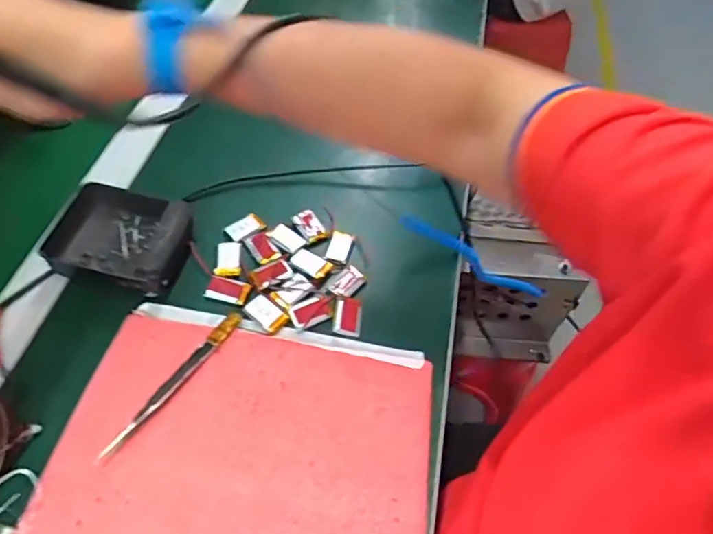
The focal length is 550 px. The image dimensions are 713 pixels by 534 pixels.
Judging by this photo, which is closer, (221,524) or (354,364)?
(221,524)

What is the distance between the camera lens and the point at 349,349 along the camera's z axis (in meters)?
0.40

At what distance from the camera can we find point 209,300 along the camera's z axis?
0.42 m

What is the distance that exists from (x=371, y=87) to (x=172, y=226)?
0.20 metres

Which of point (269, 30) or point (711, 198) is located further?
point (269, 30)

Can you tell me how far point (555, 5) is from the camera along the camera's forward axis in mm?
1460

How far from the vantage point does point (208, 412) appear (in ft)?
1.17

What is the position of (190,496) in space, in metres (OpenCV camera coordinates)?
(-0.099, 0.138, 0.328)

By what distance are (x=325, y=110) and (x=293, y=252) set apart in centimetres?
14.3

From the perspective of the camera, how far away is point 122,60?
0.30 meters

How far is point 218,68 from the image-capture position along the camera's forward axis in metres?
0.31

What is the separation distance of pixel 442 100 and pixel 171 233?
0.23 m

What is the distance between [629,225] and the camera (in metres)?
0.25

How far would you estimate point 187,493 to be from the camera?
32.9 cm

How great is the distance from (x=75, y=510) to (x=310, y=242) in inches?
9.85

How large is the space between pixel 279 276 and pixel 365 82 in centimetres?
17.3

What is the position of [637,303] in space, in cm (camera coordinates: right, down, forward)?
(12.7, 1.6, 24.8)

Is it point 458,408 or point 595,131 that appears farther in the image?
point 458,408

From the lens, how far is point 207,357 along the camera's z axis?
1.238 feet

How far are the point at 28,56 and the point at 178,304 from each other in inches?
7.69

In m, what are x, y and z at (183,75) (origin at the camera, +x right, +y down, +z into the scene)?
(-0.099, -0.109, 0.312)

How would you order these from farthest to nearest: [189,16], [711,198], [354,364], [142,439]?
[354,364] > [142,439] > [189,16] > [711,198]

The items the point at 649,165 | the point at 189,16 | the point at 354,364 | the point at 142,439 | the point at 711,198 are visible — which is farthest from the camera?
the point at 354,364
